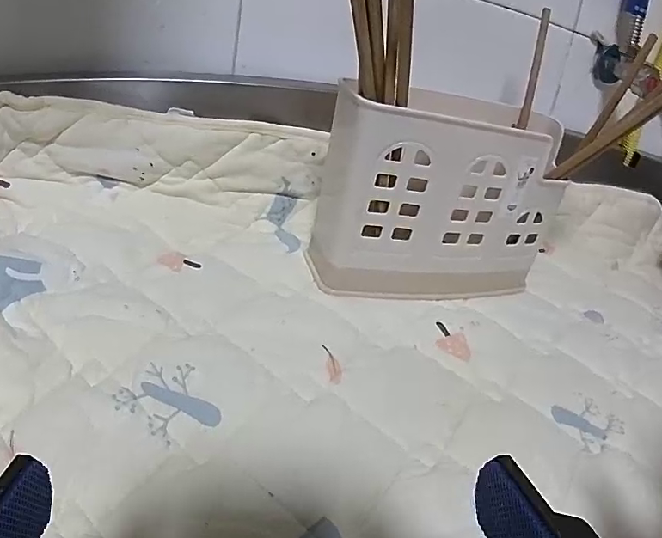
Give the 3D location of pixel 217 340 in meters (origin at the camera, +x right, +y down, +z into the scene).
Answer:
(-0.069, 0.044, 0.317)

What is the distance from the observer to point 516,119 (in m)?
0.409

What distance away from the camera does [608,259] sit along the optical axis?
1.783 ft

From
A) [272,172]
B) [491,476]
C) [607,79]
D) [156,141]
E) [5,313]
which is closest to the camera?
[491,476]

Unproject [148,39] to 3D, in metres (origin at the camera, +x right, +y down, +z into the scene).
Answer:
(-0.146, -0.196, 0.395)

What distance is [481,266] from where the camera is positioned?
1.334 feet

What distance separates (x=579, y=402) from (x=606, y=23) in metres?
0.401

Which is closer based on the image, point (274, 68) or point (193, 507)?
point (193, 507)

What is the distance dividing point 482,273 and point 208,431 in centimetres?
25.3

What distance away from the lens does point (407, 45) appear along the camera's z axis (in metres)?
0.274

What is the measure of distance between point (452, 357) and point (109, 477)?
229mm

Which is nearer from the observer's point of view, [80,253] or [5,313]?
[5,313]

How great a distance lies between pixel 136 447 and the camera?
239mm

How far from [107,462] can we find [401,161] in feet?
0.809

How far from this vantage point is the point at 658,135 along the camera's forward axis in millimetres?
569

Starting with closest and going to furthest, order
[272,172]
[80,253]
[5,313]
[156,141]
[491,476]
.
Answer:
[491,476] < [5,313] < [80,253] < [156,141] < [272,172]

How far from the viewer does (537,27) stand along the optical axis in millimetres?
463

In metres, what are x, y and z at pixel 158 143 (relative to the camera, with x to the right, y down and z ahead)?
(-0.133, -0.101, 0.395)

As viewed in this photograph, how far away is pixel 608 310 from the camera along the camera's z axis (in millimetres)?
451

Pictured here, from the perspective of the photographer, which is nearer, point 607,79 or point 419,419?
point 419,419

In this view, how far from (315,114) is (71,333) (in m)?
0.269

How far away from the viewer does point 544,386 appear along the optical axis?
344mm

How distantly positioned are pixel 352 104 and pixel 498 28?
24.3 cm
